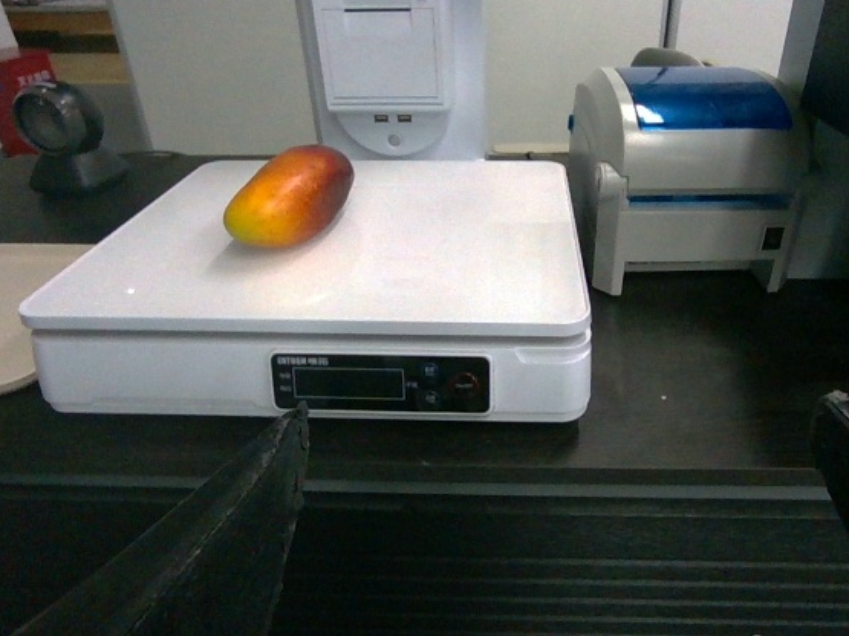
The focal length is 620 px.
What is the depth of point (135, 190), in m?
0.785
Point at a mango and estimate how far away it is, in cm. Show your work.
Location: (289, 197)
Edges: (260, 168), (323, 231)
Apparent span = √((323 − 260)² + (231 − 168)²) = 89 px
Actual span ≈ 5.9 cm
Distance from the camera = focal length × actual span ÷ apparent span = 620 × 5.9 ÷ 89 = 41.1 cm
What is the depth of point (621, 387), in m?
0.443
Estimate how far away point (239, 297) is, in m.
0.386
